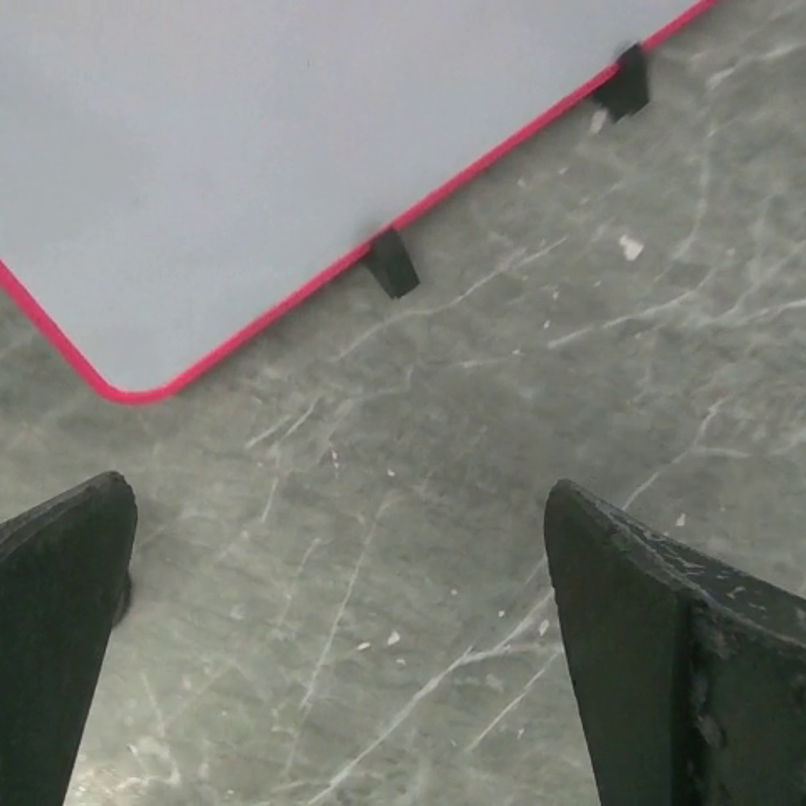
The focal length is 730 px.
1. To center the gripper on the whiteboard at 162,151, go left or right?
left
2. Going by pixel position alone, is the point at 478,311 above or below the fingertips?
above
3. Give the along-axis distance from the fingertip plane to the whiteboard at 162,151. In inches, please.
5.7
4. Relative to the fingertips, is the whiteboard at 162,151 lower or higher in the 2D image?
higher
